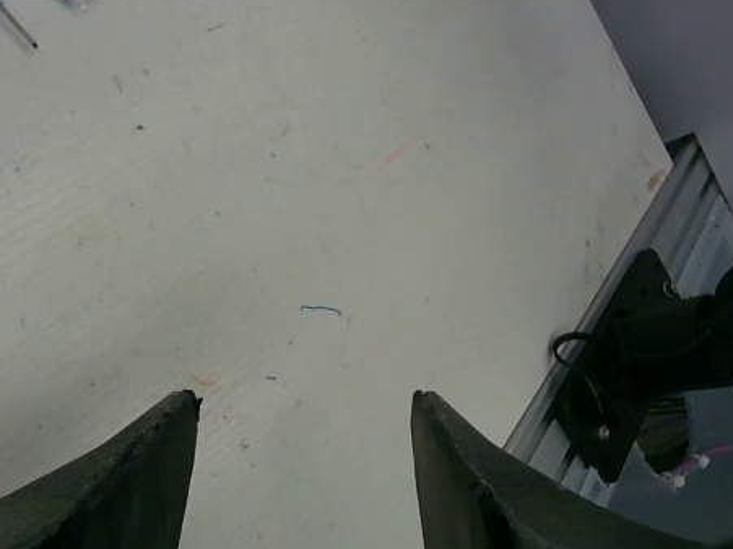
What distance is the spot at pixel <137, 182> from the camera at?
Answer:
I'd say 10.2 inches.
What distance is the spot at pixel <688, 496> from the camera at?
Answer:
I'd say 18.8 inches.
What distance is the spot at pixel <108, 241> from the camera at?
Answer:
I'd say 9.7 inches.
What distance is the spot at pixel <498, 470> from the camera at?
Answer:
I'd say 3.8 inches.
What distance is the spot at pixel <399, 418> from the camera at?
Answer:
I'd say 12.6 inches.
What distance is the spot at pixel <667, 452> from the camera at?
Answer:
I'd say 18.4 inches.
